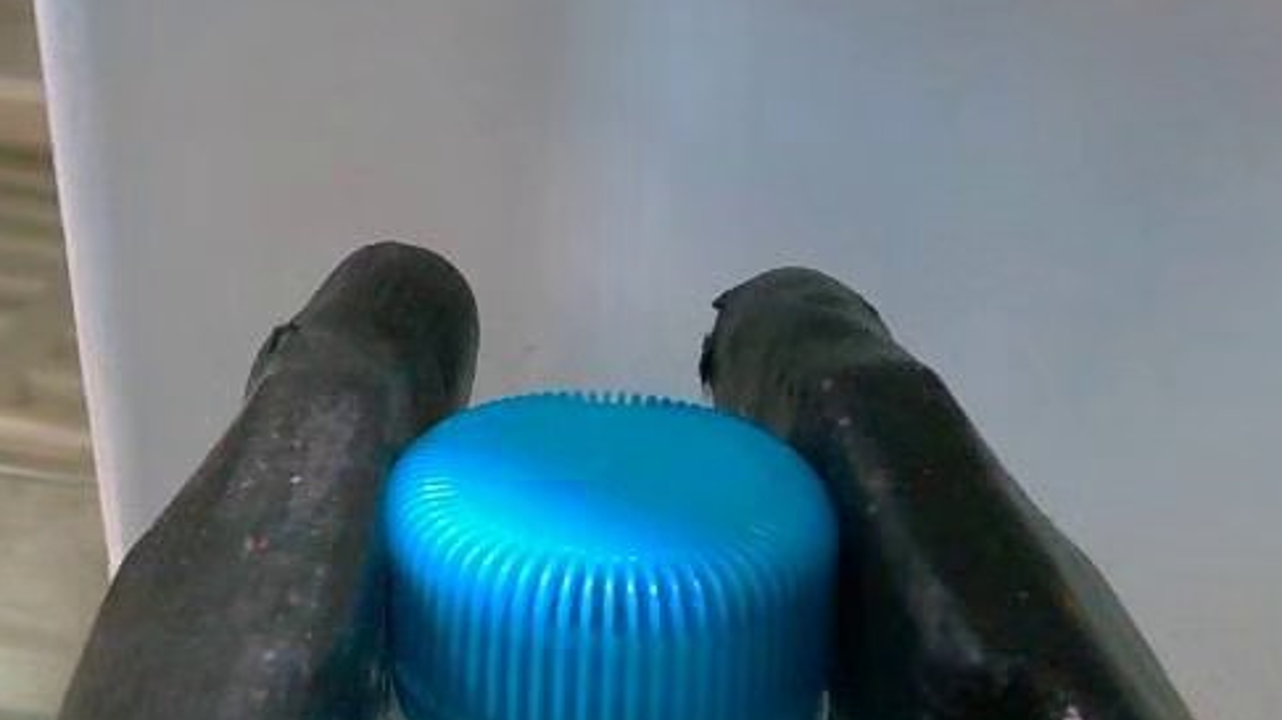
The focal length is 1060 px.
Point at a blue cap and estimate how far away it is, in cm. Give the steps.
Position in the image: (615, 560)
Opposite edges: (391, 606), (829, 606)
Size in the image = 829 - 391 = 438 px
Physical size ~ 2.6 cm
Depth = focal length * physical size / size in the image = 1060 * 2.6 / 438 = 6.3 cm
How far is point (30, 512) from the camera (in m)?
0.463
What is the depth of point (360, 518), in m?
0.062
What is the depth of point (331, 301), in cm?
8.8
